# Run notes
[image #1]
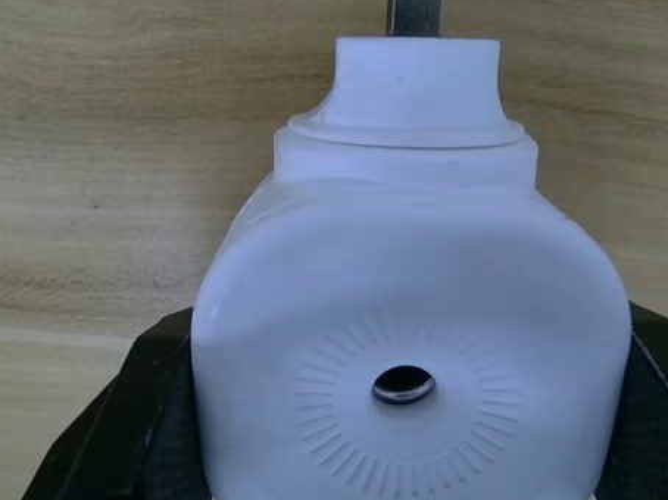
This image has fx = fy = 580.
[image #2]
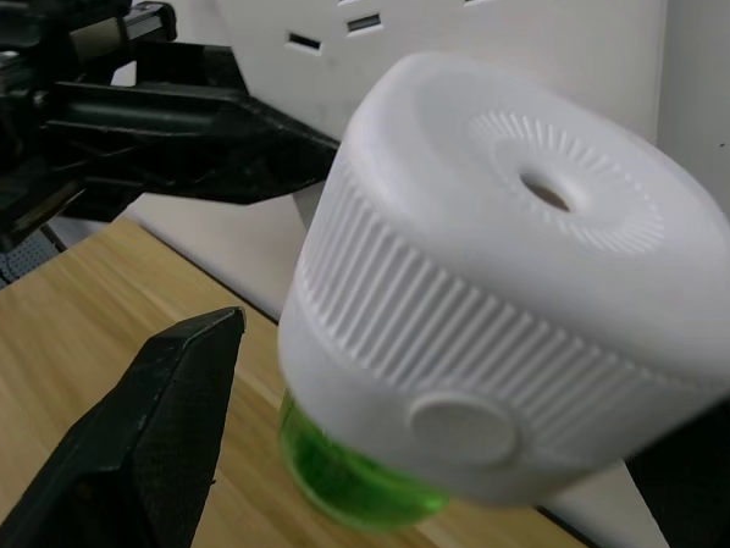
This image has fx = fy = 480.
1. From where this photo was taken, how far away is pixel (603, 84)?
about 9.0 cm
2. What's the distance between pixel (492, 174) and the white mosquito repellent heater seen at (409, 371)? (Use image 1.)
about 2.9 cm
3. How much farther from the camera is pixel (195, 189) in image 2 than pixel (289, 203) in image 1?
4.4 cm
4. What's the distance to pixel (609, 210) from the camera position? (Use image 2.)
about 7.0 cm
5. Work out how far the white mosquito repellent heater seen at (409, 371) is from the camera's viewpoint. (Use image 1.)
about 8.0 cm
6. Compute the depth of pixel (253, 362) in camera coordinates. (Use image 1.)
about 7.2 cm
